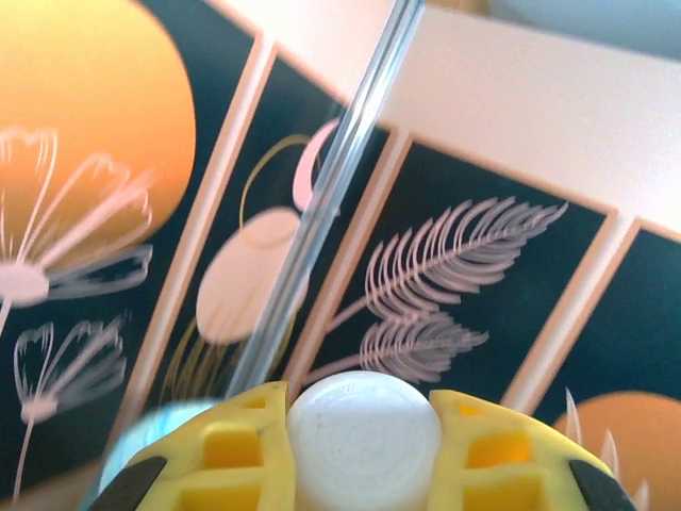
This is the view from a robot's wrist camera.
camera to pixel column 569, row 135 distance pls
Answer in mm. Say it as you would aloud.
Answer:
five hundred ninety-seven millimetres
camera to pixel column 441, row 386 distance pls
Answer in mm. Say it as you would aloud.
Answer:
six hundred eighty-one millimetres
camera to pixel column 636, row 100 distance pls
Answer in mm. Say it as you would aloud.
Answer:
five hundred fifty-eight millimetres
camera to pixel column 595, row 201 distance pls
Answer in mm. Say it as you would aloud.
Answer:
five hundred eighty-three millimetres
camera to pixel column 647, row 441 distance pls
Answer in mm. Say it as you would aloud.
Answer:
five hundred sixty-one millimetres
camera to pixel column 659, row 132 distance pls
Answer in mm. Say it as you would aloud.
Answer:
five hundred forty-eight millimetres
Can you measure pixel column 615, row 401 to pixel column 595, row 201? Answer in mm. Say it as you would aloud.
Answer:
two hundred seventy-eight millimetres
